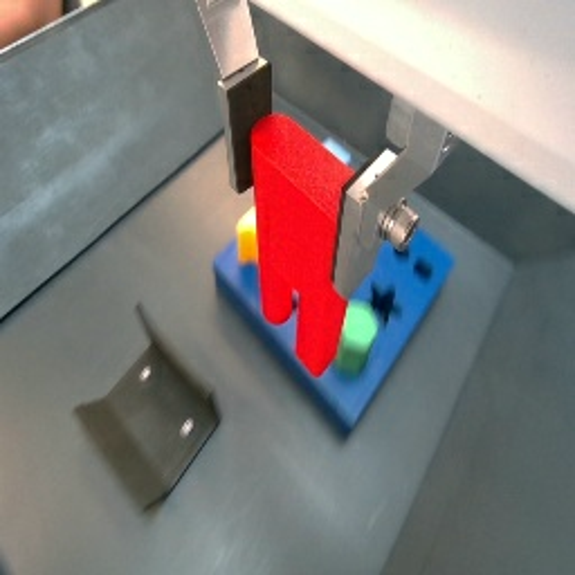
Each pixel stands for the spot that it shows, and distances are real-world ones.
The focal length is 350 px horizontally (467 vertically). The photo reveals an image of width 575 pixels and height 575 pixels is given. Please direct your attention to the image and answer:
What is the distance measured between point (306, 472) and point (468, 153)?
403 millimetres

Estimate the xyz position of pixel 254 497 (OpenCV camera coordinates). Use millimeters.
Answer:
(-28, 172, 381)

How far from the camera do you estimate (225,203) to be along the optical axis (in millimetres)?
558

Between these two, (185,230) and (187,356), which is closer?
(187,356)

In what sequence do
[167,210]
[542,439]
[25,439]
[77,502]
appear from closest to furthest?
[542,439], [77,502], [25,439], [167,210]

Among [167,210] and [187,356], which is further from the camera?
[167,210]

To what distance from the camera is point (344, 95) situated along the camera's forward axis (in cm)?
59.1

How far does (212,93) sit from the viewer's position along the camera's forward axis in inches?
24.25

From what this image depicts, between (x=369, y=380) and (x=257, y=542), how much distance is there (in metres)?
0.175

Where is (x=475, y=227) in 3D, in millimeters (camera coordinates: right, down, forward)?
(300, -69, 538)

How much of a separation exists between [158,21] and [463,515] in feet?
2.165

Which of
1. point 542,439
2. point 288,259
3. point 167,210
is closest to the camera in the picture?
point 288,259

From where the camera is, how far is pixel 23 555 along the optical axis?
1.154ft

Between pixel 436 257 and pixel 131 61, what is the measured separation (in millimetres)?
505

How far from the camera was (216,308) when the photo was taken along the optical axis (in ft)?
1.569

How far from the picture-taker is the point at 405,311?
42.8 centimetres

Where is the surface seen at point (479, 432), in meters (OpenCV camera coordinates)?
(0.219, 0.120, 0.383)

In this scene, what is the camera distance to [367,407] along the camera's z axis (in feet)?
1.401

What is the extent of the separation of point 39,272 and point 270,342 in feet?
1.079

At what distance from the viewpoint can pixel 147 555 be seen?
35.5 centimetres

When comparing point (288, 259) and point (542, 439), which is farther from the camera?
point (542, 439)

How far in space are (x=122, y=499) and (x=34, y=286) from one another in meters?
0.259

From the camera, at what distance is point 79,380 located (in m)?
0.430
